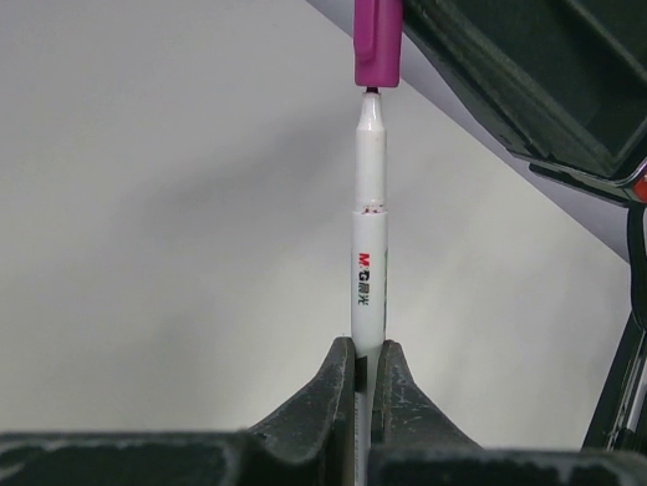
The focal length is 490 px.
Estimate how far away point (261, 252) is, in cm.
40.9
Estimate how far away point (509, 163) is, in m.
0.643
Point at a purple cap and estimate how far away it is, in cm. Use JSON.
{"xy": [378, 11], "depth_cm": 10.8}
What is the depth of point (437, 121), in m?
0.613
